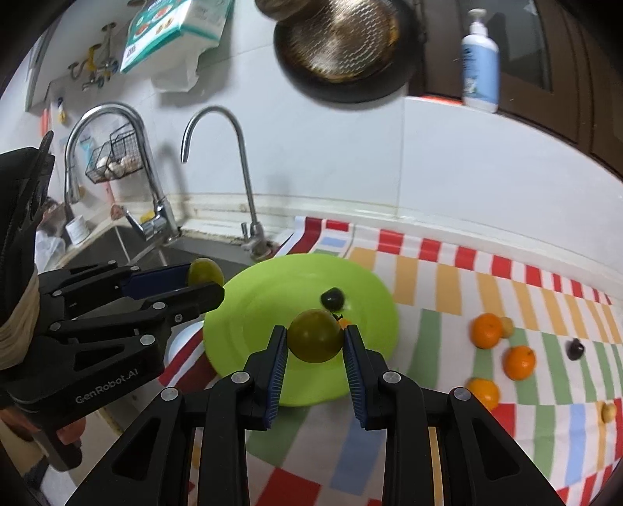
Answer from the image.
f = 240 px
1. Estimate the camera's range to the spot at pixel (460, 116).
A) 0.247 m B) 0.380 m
A) 0.247 m
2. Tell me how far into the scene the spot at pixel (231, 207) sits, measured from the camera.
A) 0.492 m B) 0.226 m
A) 0.492 m
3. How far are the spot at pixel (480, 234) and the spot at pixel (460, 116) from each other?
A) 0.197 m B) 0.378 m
A) 0.197 m
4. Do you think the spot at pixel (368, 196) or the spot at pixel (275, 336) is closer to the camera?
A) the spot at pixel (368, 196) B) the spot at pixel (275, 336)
B) the spot at pixel (275, 336)
